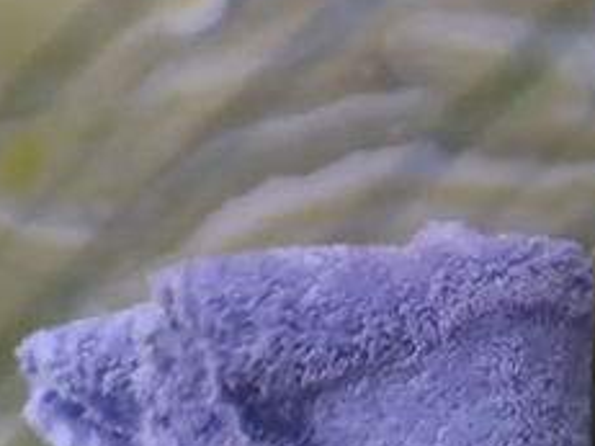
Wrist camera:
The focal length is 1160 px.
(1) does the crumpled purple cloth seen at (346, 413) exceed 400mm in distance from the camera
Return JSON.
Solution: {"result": false}
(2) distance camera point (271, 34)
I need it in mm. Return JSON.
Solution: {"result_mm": 283}
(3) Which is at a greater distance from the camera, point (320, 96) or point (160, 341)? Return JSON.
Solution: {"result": "point (320, 96)"}
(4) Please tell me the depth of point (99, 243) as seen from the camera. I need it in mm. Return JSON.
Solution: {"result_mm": 291}
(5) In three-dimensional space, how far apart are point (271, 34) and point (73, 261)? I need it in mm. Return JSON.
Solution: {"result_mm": 74}
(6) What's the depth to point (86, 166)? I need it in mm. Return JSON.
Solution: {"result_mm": 290}
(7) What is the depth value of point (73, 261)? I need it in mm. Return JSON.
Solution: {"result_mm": 292}
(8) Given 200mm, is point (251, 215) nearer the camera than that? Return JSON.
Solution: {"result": false}
